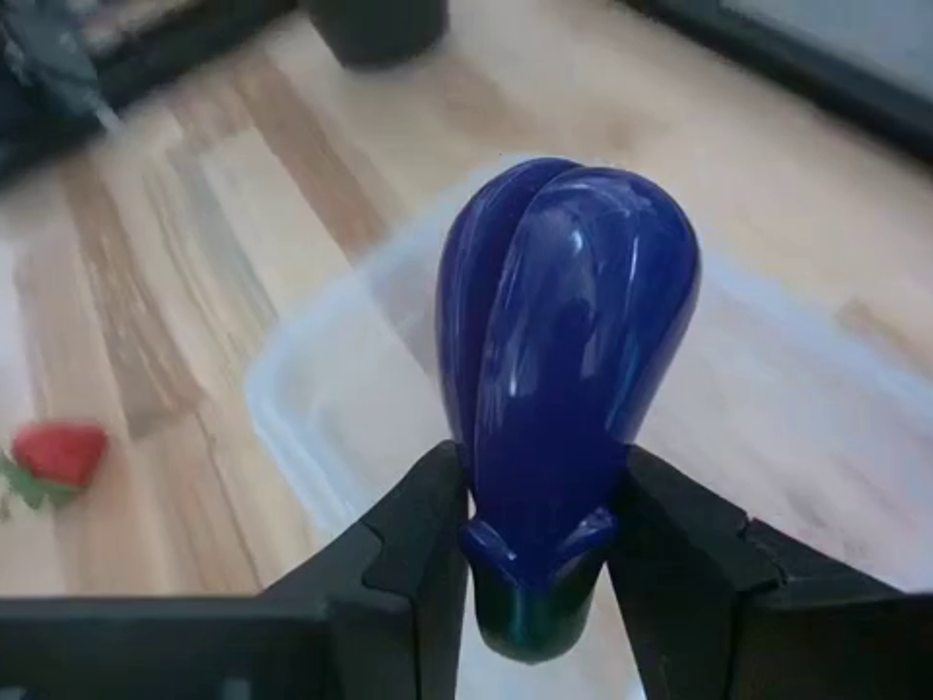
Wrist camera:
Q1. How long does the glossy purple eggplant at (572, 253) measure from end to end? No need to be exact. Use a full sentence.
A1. Tip to tip, the glossy purple eggplant at (572, 253) measures about 6 cm.

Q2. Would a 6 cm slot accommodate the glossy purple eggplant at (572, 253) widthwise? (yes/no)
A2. yes

